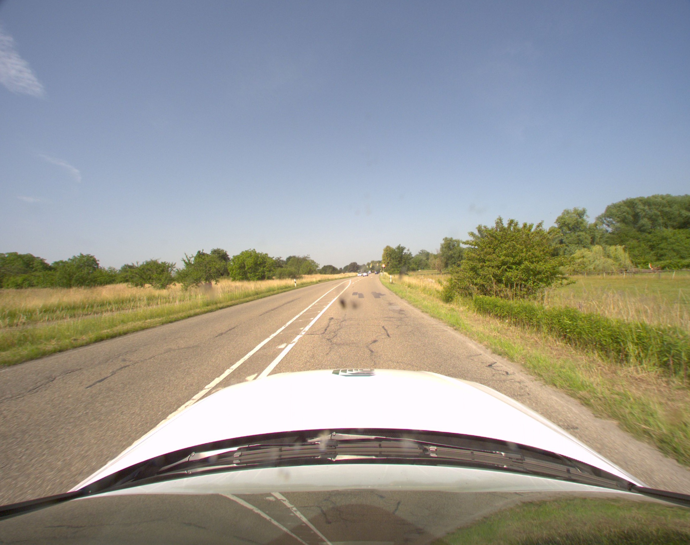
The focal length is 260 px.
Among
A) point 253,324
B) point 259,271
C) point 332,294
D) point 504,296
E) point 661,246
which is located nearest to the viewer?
point 253,324

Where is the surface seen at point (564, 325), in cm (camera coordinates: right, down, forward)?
(460, 115, 553)

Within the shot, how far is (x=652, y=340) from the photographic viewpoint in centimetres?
409

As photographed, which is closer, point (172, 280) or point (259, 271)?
point (172, 280)

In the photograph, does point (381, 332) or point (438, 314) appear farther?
point (438, 314)

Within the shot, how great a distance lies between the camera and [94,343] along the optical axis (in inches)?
240

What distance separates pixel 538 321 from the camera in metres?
6.44

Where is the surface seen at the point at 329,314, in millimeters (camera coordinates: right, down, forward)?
(-753, 1594, 9521)

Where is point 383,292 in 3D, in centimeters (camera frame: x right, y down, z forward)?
(255, 157, 1943)

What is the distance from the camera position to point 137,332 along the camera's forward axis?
711 centimetres

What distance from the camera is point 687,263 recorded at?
46.6 meters

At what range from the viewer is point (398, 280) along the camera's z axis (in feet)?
112

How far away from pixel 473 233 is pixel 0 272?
43.7m

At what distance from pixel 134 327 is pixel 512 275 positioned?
490 inches

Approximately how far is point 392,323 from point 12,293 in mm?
22839

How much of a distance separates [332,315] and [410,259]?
4196 cm

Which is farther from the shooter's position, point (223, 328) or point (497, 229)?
point (497, 229)

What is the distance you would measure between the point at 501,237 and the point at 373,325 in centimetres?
697

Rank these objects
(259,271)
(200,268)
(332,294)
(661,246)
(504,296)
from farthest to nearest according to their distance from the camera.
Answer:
(661,246) → (259,271) → (200,268) → (332,294) → (504,296)

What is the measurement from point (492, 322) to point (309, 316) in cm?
589

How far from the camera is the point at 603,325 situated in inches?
188

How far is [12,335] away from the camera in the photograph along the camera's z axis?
623cm

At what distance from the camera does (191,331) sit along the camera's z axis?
7175 mm
